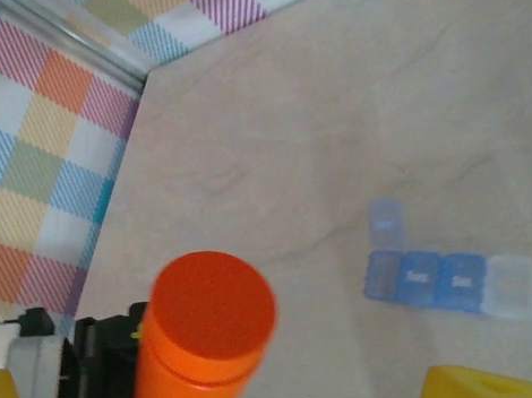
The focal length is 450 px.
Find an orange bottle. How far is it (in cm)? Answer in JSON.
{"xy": [208, 323], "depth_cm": 16.4}
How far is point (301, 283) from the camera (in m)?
0.425
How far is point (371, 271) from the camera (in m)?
0.353
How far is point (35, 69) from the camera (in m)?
0.759
